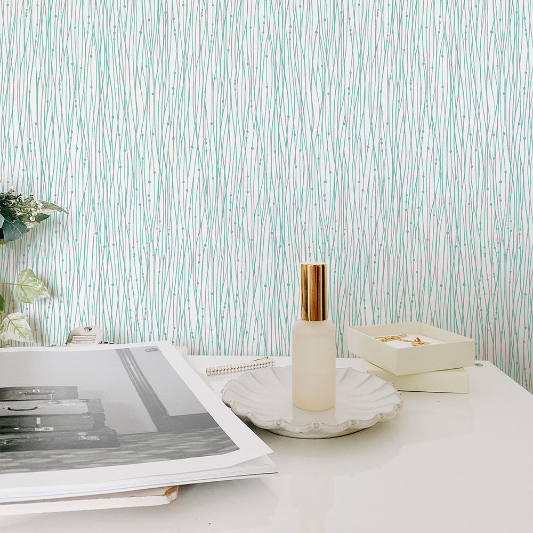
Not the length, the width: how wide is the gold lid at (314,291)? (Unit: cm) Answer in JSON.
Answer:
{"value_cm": 1.9}
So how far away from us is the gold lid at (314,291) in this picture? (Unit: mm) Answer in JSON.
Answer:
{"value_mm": 599}
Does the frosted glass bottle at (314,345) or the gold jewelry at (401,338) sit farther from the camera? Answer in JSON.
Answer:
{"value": "gold jewelry"}
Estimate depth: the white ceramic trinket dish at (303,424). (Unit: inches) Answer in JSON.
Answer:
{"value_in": 23.0}
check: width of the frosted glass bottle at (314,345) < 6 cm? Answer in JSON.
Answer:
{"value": true}
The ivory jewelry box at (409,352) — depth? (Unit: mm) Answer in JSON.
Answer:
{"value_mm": 678}
